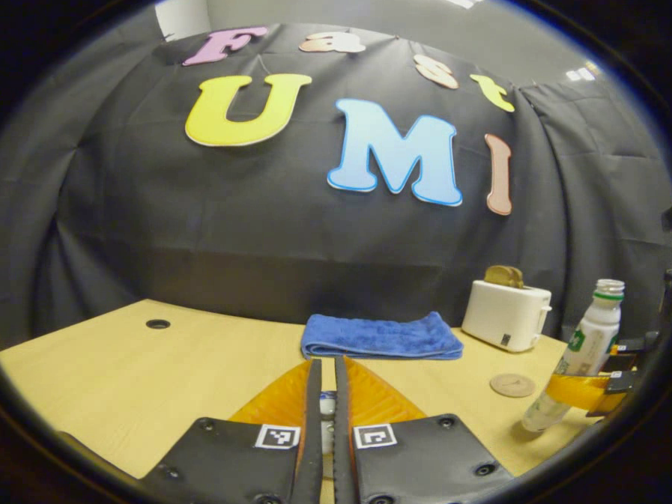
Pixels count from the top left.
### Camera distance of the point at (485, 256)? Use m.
0.637 m

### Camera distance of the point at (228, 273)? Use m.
0.550 m

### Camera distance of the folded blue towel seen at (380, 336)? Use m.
0.469 m

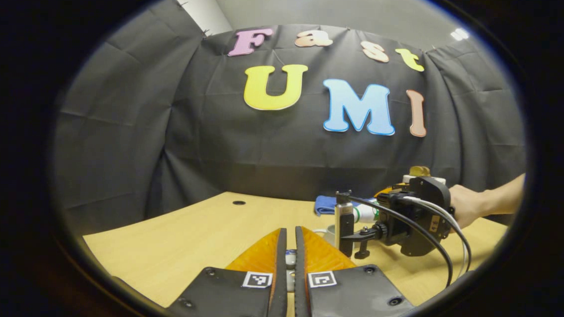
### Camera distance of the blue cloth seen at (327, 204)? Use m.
0.604 m

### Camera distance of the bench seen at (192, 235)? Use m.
0.328 m

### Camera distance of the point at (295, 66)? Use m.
0.770 m

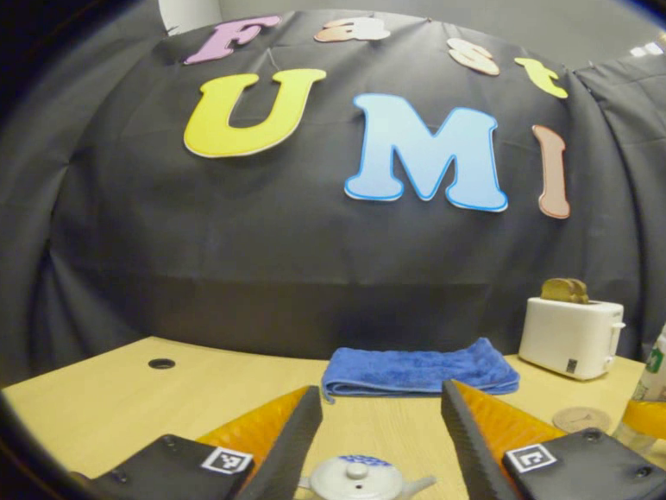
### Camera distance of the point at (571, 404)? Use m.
0.241 m

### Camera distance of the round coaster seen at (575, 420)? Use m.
0.195 m

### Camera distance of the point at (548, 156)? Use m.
0.582 m

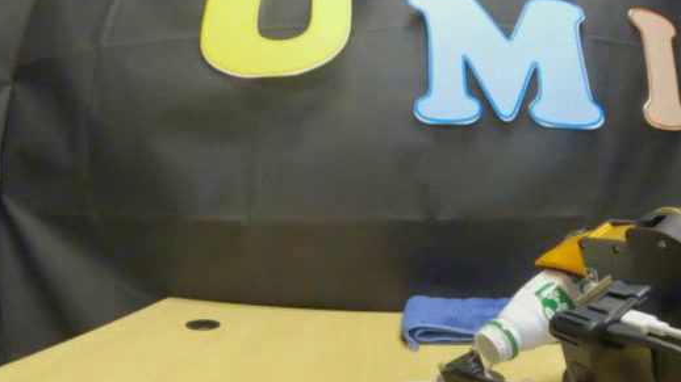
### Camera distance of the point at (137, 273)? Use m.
0.812 m

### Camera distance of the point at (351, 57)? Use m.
0.769 m

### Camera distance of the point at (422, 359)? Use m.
0.522 m

